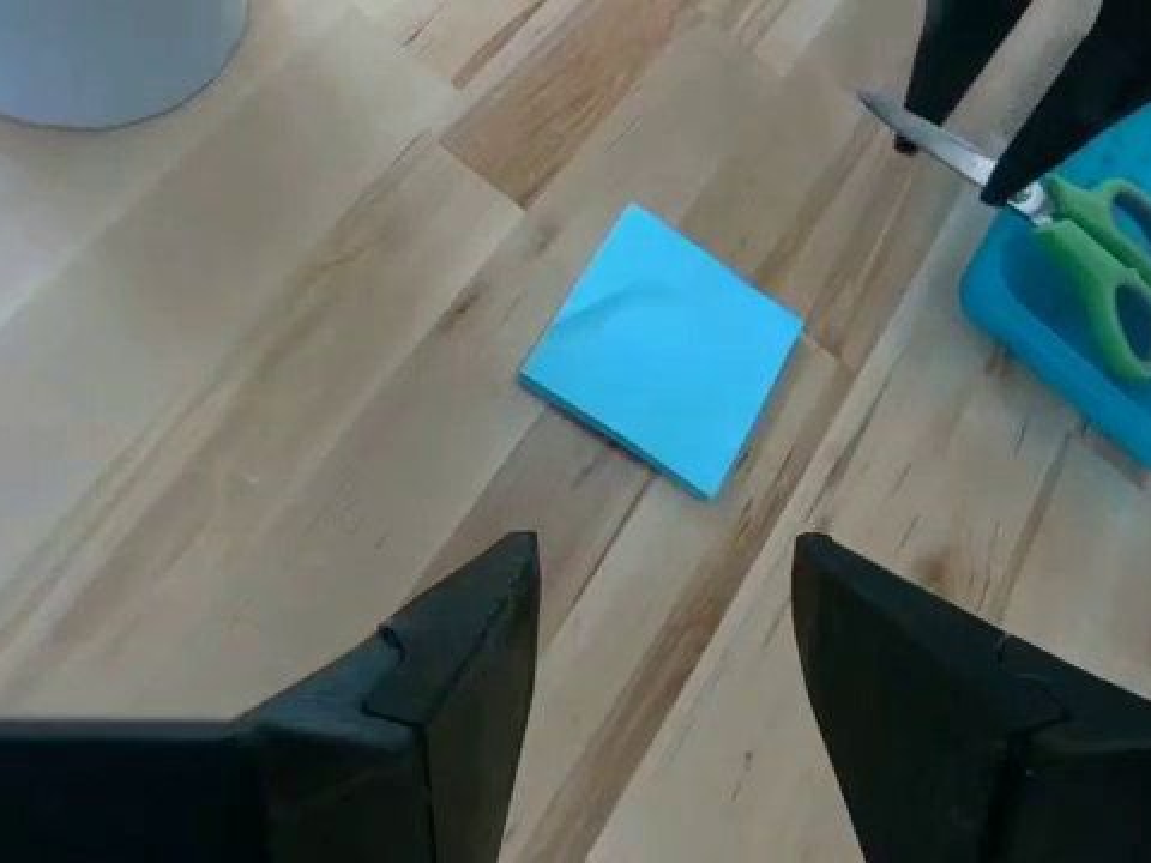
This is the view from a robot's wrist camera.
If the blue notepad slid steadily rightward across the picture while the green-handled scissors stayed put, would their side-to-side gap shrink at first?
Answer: yes
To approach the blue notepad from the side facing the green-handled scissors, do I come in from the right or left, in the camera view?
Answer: right
